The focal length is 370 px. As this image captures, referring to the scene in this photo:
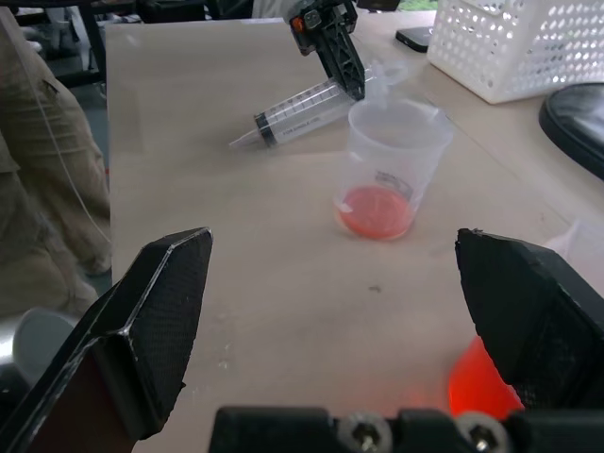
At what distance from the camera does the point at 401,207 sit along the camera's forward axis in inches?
11.15

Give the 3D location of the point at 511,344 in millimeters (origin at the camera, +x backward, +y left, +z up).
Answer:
(-75, -45, -24)

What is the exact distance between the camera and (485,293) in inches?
3.39

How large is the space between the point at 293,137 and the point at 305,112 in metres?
0.027

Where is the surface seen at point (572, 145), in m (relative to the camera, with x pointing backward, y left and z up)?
(-0.370, -0.282, 0.084)

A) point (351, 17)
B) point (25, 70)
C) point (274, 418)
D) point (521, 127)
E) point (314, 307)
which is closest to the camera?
point (274, 418)

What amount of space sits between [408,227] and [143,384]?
0.260 metres

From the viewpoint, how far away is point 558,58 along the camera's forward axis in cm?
44.6

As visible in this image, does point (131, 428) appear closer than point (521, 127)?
Yes

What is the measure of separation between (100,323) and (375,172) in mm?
242

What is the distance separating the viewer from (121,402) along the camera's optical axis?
63 millimetres

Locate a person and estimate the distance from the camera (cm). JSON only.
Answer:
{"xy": [38, 170], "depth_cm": 80.3}

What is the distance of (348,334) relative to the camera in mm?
230

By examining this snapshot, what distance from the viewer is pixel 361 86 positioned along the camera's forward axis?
1.166 ft

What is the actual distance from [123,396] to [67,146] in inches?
35.70

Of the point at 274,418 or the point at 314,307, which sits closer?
the point at 274,418

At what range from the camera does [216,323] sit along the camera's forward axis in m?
0.236

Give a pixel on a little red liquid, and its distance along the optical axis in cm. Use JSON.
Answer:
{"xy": [377, 209], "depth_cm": 28.9}

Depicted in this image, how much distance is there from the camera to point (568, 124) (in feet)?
1.271
